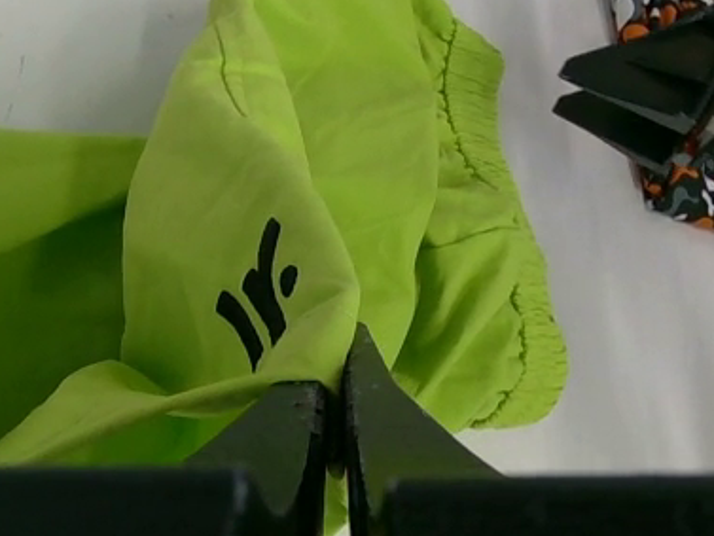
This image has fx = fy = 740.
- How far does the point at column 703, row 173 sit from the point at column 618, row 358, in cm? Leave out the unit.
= 19.9
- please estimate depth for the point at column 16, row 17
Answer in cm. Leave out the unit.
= 34.3
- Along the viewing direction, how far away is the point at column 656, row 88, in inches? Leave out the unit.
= 15.7
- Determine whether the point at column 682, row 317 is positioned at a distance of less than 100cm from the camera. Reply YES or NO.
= YES.
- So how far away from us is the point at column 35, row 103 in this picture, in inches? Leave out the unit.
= 13.3
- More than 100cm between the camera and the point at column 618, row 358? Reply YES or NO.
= NO.
